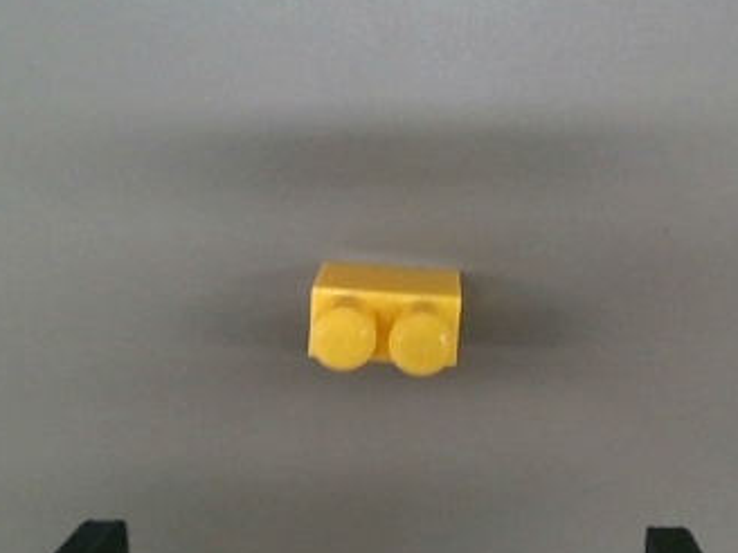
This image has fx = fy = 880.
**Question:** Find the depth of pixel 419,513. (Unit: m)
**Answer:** Somewhere near 0.435m.

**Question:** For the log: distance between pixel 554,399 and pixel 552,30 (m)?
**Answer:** About 0.171m.

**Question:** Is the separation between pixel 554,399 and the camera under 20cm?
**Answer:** No

